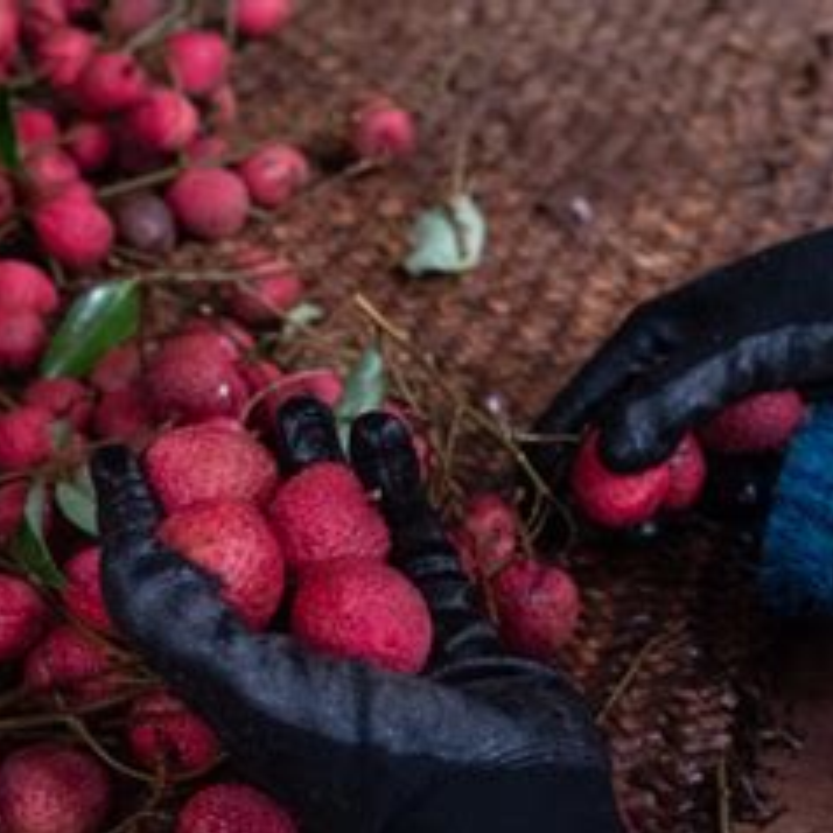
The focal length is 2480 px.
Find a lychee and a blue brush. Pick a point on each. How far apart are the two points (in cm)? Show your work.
Lychee: pixel (232, 554), depth ~ 60.7 cm
Blue brush: pixel (827, 495), depth ~ 70.2 cm
Gap in the image plane ~ 17.0 cm
Depth gap = 70.2 - 60.7 = 9.5 cm
Straight-line distance = sqrt(gap in the image plane**2 + depth gap**2) = sqrt(17.0**2 + 9.5**2) = 19.5 cm
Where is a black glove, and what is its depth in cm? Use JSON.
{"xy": [782, 327], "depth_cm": 70.1}
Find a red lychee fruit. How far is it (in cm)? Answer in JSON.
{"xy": [362, 614], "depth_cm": 60.8}
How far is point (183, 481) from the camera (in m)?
0.636
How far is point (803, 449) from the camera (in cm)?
71.4
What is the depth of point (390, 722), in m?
0.595
